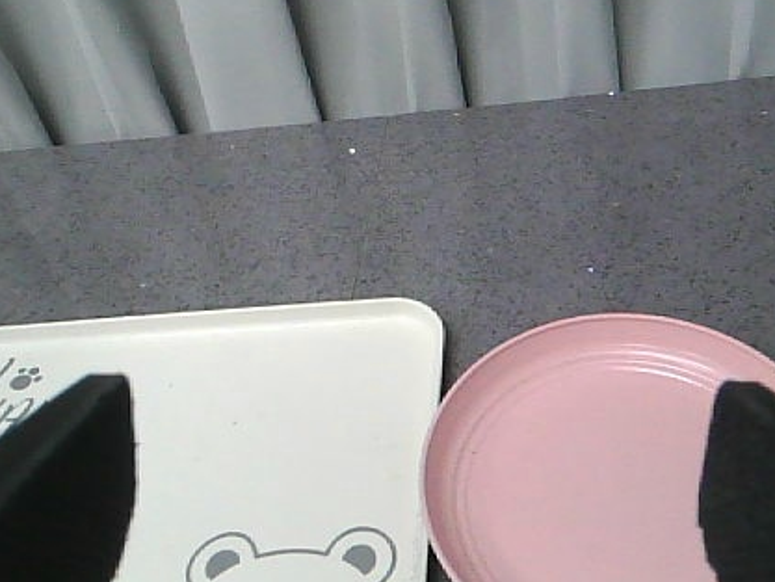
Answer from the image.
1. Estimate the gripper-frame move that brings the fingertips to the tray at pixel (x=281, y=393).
8.1cm to the left, 22.1cm down, 36.6cm forward
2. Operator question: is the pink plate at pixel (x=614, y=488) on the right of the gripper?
Yes
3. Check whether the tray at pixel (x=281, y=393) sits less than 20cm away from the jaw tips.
No
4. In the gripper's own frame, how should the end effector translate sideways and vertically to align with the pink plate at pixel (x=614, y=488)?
9.5cm to the right, 21.6cm down
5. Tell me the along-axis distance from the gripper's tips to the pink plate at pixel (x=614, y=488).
27.1cm
